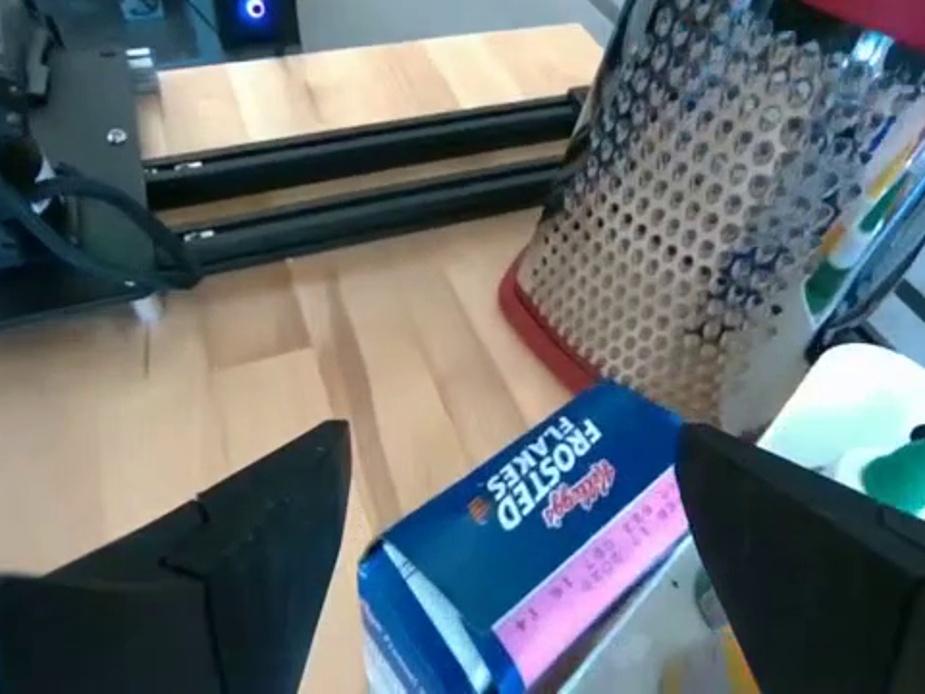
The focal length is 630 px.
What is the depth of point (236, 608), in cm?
6.4
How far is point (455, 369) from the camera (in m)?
0.297
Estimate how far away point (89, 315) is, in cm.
29.7
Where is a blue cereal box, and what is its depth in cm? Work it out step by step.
Pixel: (492, 577)
Edges: (469, 474), (581, 634)
Span in the image = √((581 − 469)² + (634 − 474)²) = 195 px
Physical span ≈ 3.8 cm
Distance from the camera = focal length × physical span / span in the image = 630 × 3.8 / 195 = 12.3 cm
